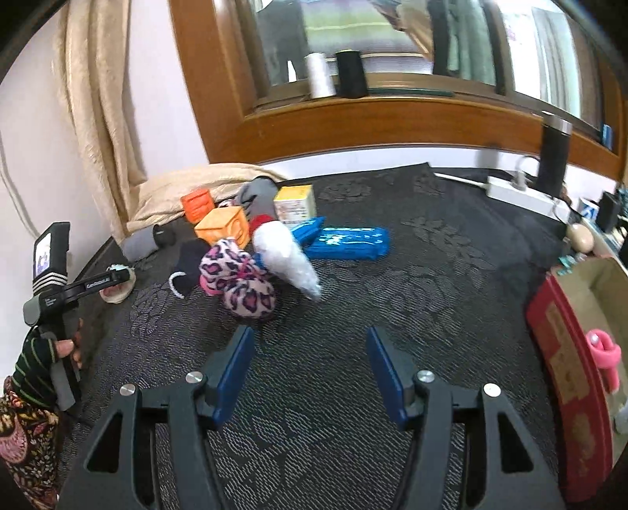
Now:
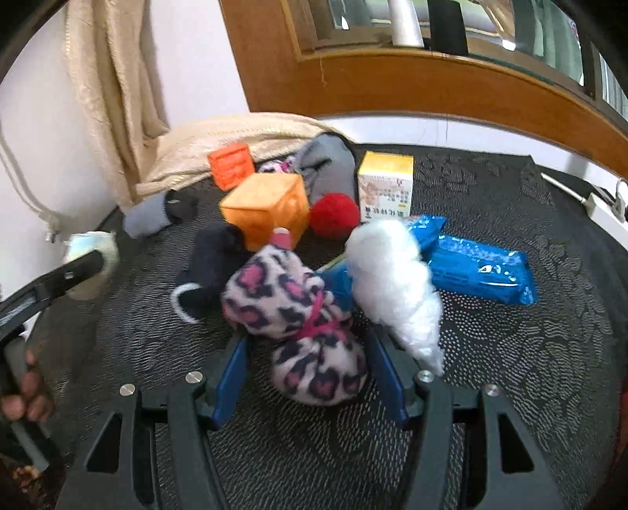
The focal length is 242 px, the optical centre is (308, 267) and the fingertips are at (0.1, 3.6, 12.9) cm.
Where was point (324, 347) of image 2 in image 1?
[249, 281]
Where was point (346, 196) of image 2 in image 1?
[268, 216]
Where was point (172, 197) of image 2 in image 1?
[157, 229]
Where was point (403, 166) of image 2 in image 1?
[302, 191]
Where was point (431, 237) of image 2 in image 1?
[314, 228]
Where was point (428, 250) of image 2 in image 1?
[314, 237]
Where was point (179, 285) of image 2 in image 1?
[172, 274]
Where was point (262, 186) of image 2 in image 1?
[218, 215]
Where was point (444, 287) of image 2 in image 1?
[325, 256]
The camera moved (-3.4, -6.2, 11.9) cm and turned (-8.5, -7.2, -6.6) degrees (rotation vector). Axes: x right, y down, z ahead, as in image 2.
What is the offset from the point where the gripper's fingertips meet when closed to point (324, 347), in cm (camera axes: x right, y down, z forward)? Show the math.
Match in image 1: (249, 281)
Lens distortion: small
With the camera's turn undone = (249, 281) rotated by (8.5, 7.2, 6.6) degrees = (281, 240)
Parallax in y = 240 - 347 = -107 px
Pixels from centre = 240 - 267 = -27 px
Depth = (focal length * move down - pixels from centre * move ahead) / parallax = (242 * (-6.2) - (-27) * 11.9) / (-107) = (-1500.4 - (-321.3)) / (-107) = -1179.1 / (-107) = 11.0 cm
Right of the camera: about 0.8 cm
Down from the camera: about 3.8 cm
Offset = (right, down, depth) - fingertips = (0.8, 3.8, 11.0) - (0.1, 3.6, 12.9) = (0.7, 0.2, -1.9) cm
Would closing now pinch that exact spot? yes
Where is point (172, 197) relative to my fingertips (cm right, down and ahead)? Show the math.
Match in image 1: (157, 229)
Lens distortion: too large to triangulate
Depth: about 26.9 cm
Right of the camera: about -17.8 cm
Down from the camera: about -9.1 cm
Offset = (right, down, depth) - fingertips = (-17.8, -9.1, 26.9) - (0.1, 3.6, 12.9) = (-17.9, -12.7, 14.0) cm
Would closing now pinch that exact spot? no
